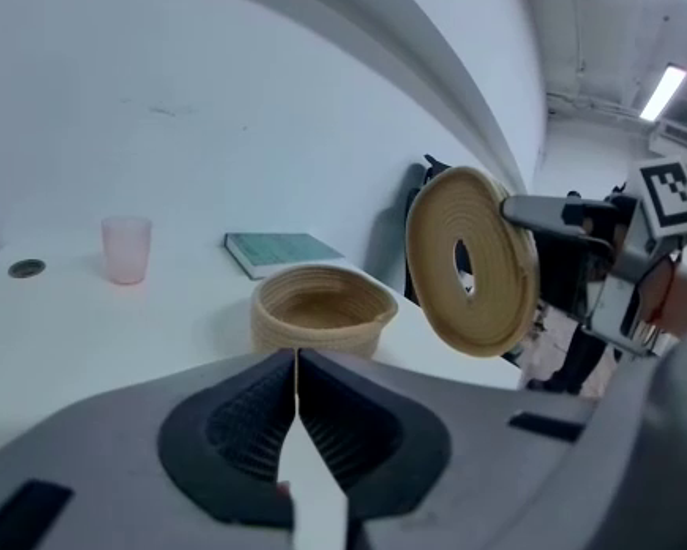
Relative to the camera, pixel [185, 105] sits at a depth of 313 mm.
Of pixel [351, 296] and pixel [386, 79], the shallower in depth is pixel [351, 296].
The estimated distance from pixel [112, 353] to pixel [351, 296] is 322 mm.
